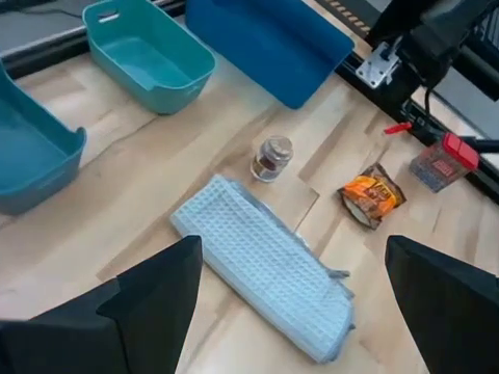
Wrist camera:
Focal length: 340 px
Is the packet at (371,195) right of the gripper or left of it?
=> Confirmed: right.
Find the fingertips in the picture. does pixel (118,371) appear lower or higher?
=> Pixel (118,371) is lower in the picture.
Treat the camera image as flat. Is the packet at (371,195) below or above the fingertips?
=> In the camera image, the packet at (371,195) is above the fingertips.
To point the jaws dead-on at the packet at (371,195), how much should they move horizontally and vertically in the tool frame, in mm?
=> Move the gripper 146 millimetres to the right and 122 millimetres down.
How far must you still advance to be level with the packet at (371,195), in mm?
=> Estimated 369 millimetres.
